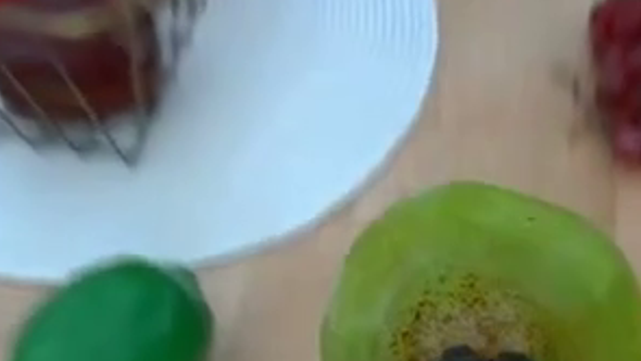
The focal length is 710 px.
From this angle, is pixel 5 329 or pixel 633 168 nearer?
pixel 5 329

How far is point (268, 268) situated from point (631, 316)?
241mm

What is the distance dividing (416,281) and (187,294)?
7.23 inches

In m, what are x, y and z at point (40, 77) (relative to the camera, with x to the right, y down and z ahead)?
(-0.133, -0.048, 0.369)

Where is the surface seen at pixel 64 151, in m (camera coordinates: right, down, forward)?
(-0.134, -0.014, 0.402)

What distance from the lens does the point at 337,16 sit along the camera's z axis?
0.450 metres

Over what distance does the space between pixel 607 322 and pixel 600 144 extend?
0.287 metres

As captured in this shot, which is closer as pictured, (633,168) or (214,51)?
(633,168)

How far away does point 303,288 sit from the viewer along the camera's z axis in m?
0.352

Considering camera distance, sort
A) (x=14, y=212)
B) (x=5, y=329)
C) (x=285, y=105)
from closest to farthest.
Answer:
(x=5, y=329) → (x=14, y=212) → (x=285, y=105)

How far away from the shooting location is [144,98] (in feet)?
1.309

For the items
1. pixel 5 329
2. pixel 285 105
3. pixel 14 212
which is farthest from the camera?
pixel 285 105

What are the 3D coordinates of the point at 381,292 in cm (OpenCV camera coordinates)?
(1.2, 2.3, 14.0)

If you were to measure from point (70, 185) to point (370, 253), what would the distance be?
0.909 ft

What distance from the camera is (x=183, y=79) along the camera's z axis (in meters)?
0.426

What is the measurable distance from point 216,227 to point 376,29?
0.534 feet

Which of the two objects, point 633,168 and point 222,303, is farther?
point 633,168

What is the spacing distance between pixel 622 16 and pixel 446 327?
329 millimetres

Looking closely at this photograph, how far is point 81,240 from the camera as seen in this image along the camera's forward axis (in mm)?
371

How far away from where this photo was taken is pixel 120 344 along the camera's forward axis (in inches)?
10.99

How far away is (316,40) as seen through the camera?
440 millimetres

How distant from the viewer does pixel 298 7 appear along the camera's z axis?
1.490 ft

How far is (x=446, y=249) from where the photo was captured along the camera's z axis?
13.7 centimetres
